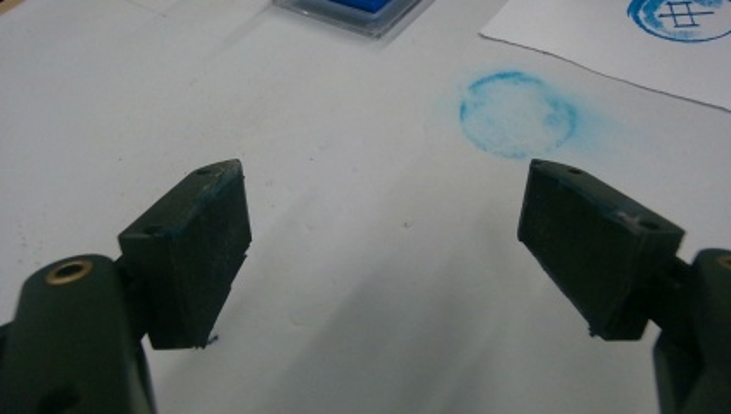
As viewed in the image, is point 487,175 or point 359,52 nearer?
point 487,175

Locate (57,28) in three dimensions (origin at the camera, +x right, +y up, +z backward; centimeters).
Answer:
(-22.5, 13.1, -27.2)

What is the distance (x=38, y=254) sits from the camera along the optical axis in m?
0.159

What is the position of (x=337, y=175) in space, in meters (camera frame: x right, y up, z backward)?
(-0.012, 0.013, -0.155)

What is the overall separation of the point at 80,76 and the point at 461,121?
0.234 meters

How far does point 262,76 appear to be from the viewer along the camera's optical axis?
19.8cm

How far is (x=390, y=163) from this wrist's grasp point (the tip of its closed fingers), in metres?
0.048

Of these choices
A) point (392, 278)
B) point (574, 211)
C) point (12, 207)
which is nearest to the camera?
point (574, 211)

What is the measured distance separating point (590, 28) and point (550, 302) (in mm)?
138

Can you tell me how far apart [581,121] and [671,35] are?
67mm

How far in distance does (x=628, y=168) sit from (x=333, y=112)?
121mm

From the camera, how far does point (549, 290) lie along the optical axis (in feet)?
0.381

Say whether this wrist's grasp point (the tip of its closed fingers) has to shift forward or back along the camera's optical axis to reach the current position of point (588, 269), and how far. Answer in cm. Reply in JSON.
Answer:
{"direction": "back", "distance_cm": 2.9}

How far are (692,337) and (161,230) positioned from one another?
9.2cm

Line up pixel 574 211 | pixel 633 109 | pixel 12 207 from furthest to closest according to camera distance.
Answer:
1. pixel 12 207
2. pixel 633 109
3. pixel 574 211

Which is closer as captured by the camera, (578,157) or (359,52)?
(578,157)

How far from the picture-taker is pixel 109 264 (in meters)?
0.067

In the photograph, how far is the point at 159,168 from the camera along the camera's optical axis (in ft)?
0.574

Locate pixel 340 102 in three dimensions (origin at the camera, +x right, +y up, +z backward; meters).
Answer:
(-0.012, 0.050, -0.177)

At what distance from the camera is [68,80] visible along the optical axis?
0.756 ft

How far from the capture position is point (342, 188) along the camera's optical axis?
0.494 ft

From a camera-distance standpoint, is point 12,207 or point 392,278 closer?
point 392,278

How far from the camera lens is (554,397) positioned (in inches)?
3.98

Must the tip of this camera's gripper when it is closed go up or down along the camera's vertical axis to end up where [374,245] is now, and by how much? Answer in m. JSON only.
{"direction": "down", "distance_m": 0.018}

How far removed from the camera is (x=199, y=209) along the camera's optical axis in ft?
0.250

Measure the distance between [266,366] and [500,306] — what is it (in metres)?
0.076

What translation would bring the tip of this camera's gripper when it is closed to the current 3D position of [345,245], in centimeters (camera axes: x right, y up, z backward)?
(-1.2, -1.9, -2.9)
